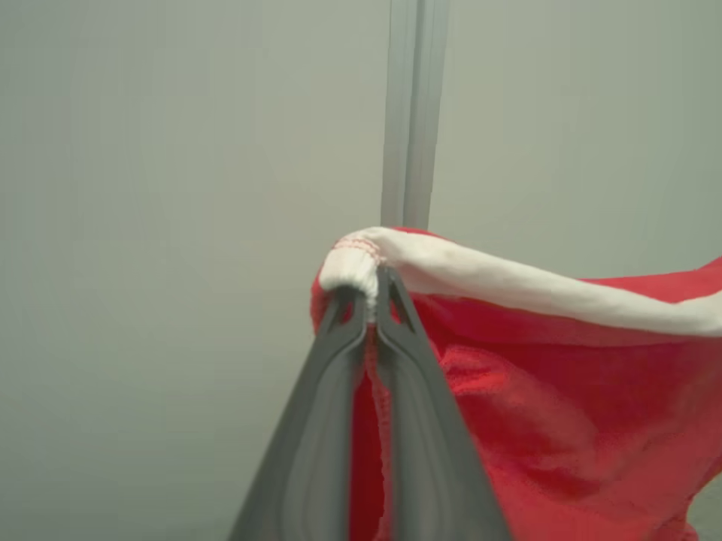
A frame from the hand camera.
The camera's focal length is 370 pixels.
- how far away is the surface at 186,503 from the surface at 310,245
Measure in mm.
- It's about 411 mm.
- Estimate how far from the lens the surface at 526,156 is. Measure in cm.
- The surface at 526,156 sits about 47.5 cm away.
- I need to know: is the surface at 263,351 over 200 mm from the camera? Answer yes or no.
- Yes.
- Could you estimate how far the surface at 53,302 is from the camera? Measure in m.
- I'd say 0.368 m.
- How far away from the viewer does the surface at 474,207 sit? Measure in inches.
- Looks like 19.0 in.
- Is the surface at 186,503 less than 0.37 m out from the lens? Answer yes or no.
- No.
